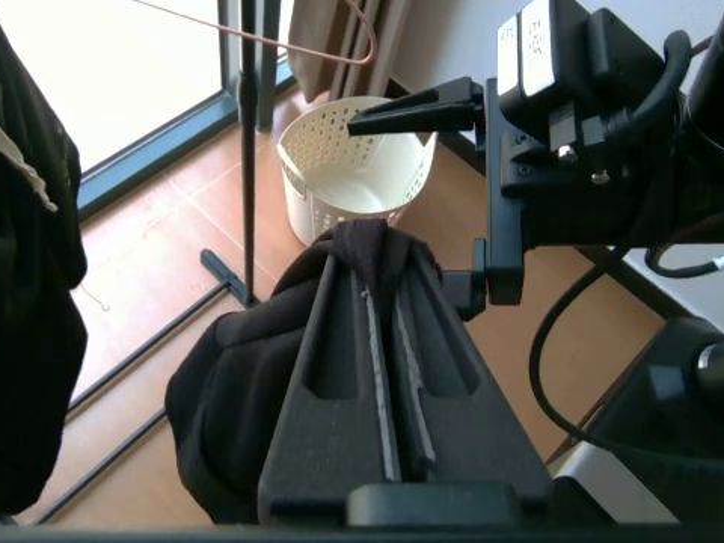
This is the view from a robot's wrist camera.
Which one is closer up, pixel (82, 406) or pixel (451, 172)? pixel (82, 406)
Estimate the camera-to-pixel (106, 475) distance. 1.16 m
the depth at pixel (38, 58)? 1.15 m
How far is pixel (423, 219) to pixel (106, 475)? 1.18 m
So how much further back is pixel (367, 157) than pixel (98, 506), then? 0.46 m
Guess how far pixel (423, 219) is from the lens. 1.67 m
